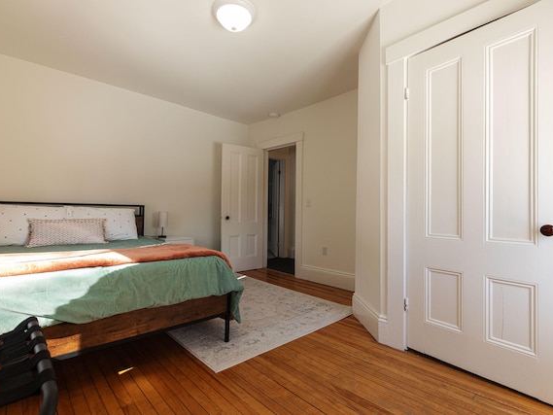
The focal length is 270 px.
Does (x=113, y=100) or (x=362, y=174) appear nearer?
(x=362, y=174)

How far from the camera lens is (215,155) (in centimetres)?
445

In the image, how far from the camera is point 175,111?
3943 millimetres

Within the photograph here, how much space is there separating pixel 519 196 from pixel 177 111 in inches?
157

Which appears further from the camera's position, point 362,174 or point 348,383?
point 362,174

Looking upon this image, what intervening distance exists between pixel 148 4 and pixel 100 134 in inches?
73.9

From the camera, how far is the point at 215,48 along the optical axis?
2.56 meters

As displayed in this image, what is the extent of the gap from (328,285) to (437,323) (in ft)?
6.28

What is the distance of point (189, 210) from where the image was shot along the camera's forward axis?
4.11 meters

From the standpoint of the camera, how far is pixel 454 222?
5.79ft

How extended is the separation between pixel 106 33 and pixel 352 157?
2.89 m

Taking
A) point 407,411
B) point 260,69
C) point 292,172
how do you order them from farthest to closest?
point 292,172, point 260,69, point 407,411

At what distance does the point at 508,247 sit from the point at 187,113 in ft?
13.3

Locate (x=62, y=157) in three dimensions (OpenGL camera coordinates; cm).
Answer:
(-248, 57, -302)

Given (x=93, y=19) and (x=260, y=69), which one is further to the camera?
(x=260, y=69)

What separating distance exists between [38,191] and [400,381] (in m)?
3.79

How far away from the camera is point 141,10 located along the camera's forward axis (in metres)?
2.06

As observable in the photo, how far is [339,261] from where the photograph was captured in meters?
3.59

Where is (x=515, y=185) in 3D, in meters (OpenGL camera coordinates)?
(1.35, 0.13, -1.55)

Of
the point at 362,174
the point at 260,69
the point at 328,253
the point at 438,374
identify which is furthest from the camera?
the point at 328,253

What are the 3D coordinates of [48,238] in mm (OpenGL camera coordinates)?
(-2126, -290, -2418)

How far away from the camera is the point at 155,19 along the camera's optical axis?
217 centimetres

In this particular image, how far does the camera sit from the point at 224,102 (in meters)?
3.87
